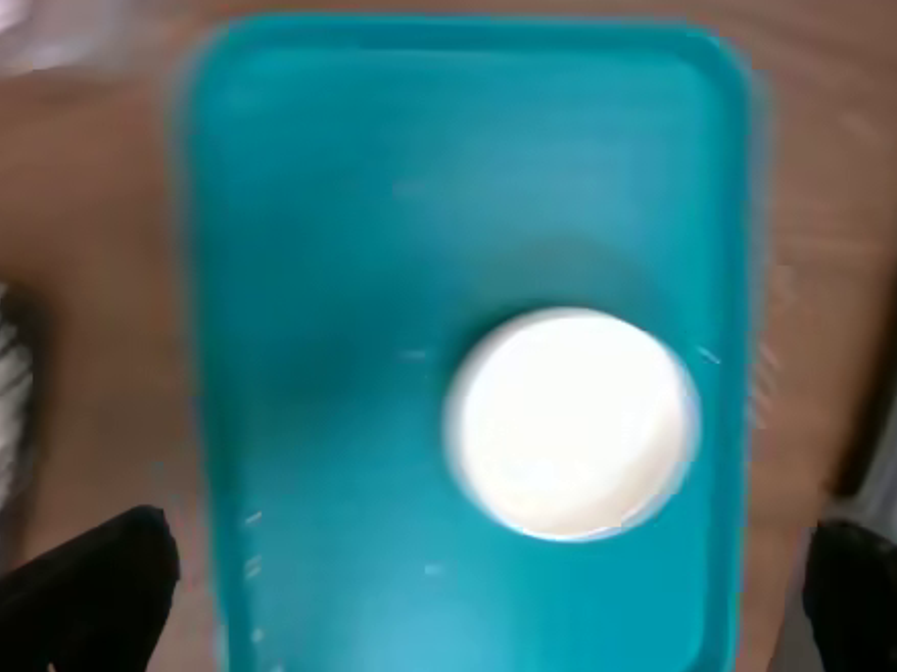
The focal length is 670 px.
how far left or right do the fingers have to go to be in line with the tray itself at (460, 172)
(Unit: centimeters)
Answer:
Left by 1.7 cm
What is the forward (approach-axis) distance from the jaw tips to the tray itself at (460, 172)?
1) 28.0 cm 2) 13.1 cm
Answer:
1
